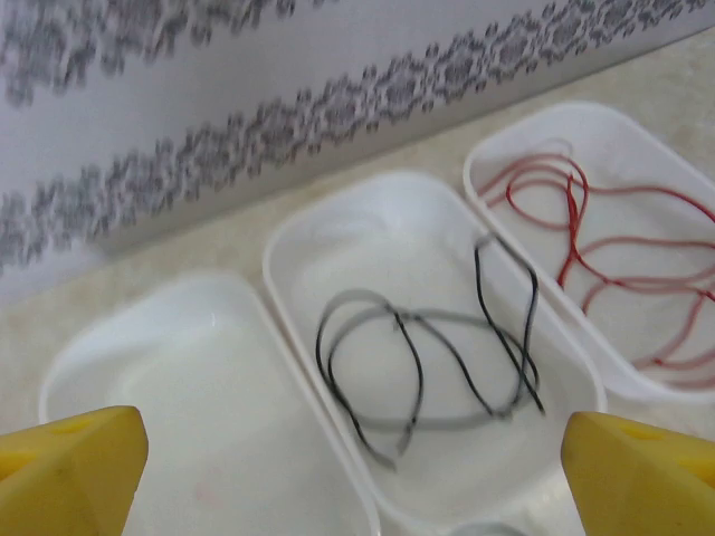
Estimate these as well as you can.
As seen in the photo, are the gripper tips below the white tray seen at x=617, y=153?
Yes.
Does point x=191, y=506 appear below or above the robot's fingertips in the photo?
Below.
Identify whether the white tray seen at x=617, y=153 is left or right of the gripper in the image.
Right.
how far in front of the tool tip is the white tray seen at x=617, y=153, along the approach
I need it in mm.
326 mm.
